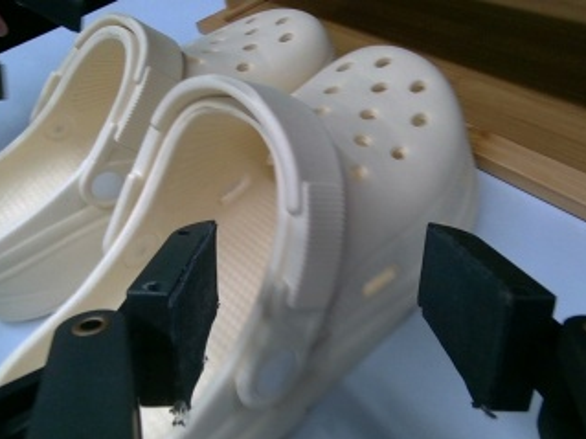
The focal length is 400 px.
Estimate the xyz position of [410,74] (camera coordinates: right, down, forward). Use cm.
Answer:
(5.3, -6.6, 18.2)

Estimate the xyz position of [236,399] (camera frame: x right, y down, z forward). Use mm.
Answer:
(-17, 54, 119)

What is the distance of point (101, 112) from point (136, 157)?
6.1 centimetres

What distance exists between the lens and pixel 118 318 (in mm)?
66

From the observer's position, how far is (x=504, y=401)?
0.074m

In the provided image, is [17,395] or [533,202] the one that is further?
[533,202]

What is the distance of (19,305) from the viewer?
201 millimetres

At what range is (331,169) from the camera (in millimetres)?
122

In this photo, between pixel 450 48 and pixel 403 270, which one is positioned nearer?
pixel 403 270

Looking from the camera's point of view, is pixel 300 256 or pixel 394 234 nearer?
pixel 300 256

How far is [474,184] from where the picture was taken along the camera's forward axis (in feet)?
0.641

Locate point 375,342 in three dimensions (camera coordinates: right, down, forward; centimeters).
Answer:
(3.5, 5.2, 17.0)

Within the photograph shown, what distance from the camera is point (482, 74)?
0.892 feet

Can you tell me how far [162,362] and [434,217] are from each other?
0.125 m

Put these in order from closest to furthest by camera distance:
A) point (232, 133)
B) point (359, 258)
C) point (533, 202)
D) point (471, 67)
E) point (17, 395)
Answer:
point (17, 395) < point (359, 258) < point (232, 133) < point (533, 202) < point (471, 67)

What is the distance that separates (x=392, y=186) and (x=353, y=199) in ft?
0.061

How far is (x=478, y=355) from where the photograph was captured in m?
0.078

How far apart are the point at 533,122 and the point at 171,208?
21.1 centimetres

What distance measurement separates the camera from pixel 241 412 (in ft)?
0.403

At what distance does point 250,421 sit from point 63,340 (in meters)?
0.083

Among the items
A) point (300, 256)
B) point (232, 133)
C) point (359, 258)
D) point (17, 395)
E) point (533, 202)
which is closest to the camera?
point (17, 395)

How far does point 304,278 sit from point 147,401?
0.174ft

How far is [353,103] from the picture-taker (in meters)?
0.176
